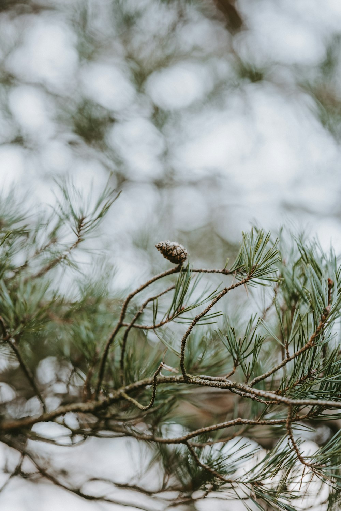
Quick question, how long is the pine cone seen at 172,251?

4.0 centimeters

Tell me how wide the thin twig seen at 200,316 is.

0.5 centimeters

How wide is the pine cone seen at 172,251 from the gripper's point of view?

2.4 centimeters

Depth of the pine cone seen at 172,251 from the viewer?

54.6 centimeters

